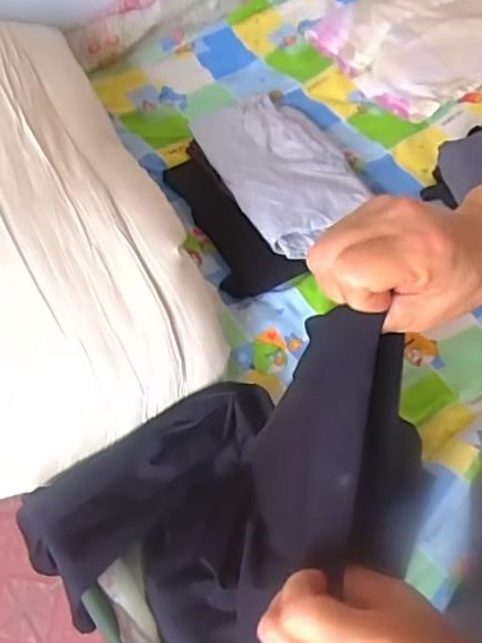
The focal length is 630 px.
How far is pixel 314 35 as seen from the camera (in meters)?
1.169

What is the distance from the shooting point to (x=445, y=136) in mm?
1053

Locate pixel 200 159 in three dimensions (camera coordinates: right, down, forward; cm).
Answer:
(-6.9, -25.9, 105.0)

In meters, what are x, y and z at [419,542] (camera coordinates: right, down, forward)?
(0.203, 0.253, 0.710)

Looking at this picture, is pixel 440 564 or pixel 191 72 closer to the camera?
pixel 440 564

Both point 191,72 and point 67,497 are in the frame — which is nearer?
point 67,497

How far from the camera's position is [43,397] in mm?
661

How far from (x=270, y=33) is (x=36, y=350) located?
0.838 m

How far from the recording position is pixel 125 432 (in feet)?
2.414

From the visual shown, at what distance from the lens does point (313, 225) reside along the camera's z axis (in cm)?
89.0

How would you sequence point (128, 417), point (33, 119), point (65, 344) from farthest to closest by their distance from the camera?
point (33, 119) > point (128, 417) > point (65, 344)

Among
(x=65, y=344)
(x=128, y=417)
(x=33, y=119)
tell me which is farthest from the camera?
(x=33, y=119)

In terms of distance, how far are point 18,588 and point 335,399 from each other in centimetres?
102.2

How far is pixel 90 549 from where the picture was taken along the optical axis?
0.664 meters

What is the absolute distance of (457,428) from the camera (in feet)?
2.570

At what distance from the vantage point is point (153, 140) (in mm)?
1051

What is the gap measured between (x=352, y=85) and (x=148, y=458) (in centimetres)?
77.5

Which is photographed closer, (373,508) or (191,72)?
(373,508)

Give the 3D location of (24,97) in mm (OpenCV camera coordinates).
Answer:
(-285, -291, 844)

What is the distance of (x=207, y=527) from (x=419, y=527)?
0.242m

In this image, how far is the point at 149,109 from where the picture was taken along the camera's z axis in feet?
3.618

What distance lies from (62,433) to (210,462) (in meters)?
0.180

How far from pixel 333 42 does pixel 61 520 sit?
92.9 cm
